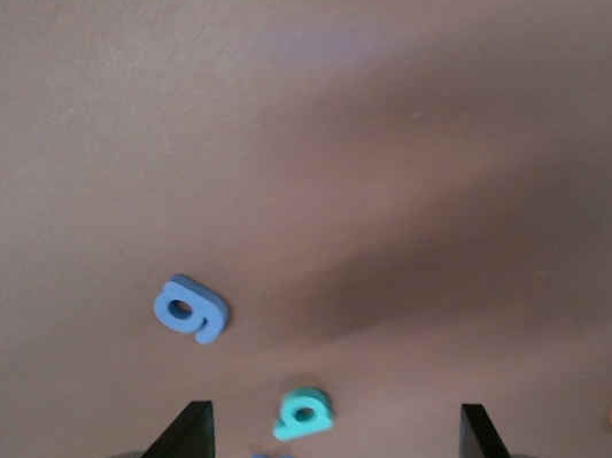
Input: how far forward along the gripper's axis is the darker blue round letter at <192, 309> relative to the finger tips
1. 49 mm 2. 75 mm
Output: 1
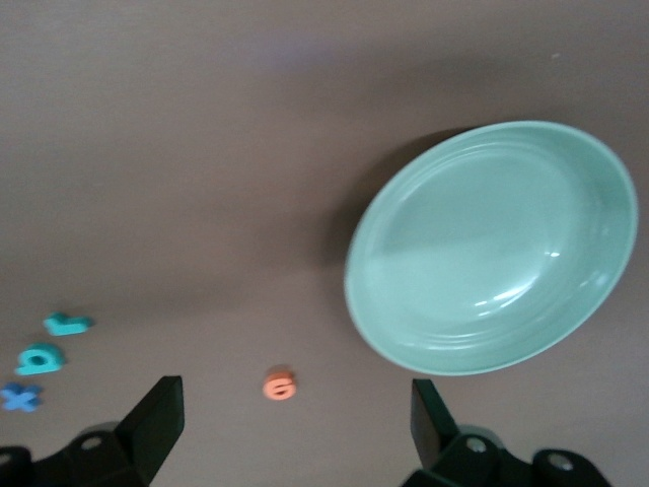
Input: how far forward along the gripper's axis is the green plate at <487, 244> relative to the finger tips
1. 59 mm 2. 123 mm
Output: 2
